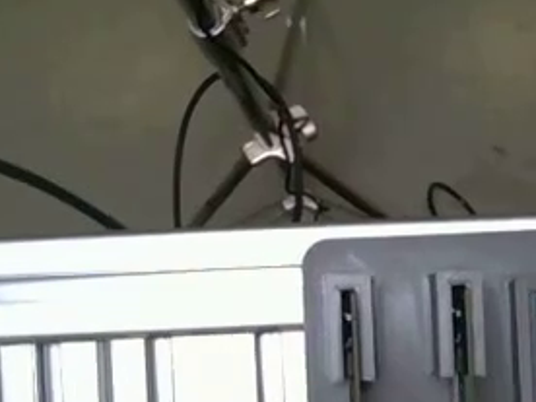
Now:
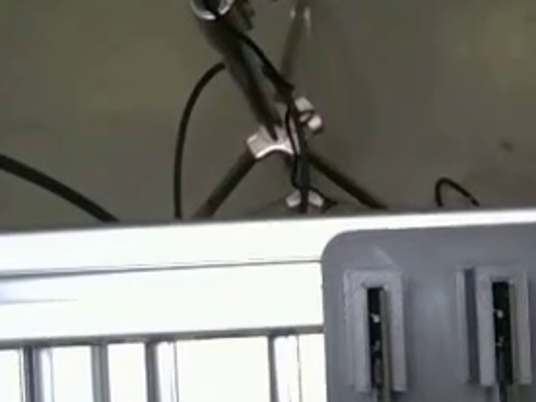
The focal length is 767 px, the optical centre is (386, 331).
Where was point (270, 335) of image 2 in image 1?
[257, 332]
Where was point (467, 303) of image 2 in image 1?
[430, 304]
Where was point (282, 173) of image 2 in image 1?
[277, 178]
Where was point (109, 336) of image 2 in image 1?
[113, 333]
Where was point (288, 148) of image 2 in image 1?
[282, 154]
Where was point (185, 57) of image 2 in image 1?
[182, 63]
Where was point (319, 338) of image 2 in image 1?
[300, 335]
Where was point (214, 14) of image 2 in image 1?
[208, 34]
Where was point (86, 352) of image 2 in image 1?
[91, 347]
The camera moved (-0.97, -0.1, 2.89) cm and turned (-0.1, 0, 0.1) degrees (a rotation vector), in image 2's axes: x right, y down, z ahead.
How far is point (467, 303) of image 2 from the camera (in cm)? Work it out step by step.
Same point in image 1: (430, 304)
Lens distortion: small
With the camera's turn undone = (430, 304) rotated by (0.1, 0, -0.1) degrees = (430, 303)
Shift in x = 430 - 467 = -37 px
Pixels from centre = 430 - 386 = 44 px
Depth = (focal length × move right - pixels from centre × move ahead) / shift = (767 × (-0.97) - 44 × 2.89) / (-37) = (-743.99 - 127.16) / (-37) = -871.15 / (-37) = 23.5 cm
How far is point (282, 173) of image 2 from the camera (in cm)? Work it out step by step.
Same point in image 1: (277, 178)
Lens distortion: small
With the camera's turn undone = (277, 178) rotated by (0.1, 0, -0.1) degrees = (277, 177)
Shift in x = 277 - 282 = -5 px, too small to triangulate
Estimated depth ≈ 103.5 cm
